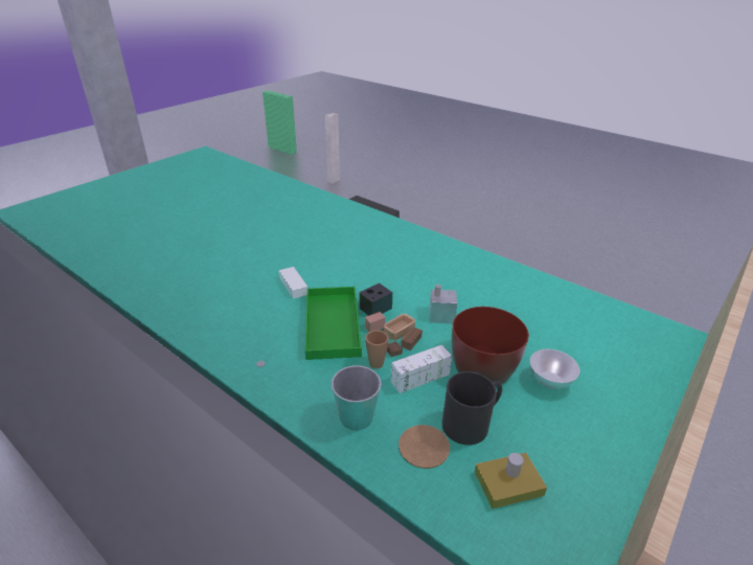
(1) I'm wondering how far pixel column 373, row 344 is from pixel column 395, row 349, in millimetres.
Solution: Around 94 mm
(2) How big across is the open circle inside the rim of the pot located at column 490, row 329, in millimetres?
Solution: Around 152 mm
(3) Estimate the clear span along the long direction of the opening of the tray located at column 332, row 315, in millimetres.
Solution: Around 231 mm
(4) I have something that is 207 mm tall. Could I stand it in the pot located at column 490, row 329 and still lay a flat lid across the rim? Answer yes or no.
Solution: No
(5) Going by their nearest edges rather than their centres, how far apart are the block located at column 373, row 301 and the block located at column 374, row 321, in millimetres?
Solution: Around 20 mm
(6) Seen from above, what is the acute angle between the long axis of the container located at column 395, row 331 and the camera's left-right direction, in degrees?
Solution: Around 43°
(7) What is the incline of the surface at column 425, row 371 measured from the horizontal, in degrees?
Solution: Around 89°
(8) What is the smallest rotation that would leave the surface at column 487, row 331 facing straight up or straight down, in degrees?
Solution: Around 79°
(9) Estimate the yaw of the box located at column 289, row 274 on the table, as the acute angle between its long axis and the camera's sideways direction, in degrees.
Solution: Around 63°
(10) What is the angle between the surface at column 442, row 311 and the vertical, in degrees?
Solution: Around 0°
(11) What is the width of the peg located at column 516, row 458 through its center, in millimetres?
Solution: Around 24 mm
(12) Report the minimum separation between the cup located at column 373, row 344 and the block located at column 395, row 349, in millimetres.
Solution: Around 21 mm
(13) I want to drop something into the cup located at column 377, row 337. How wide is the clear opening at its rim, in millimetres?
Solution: Around 42 mm
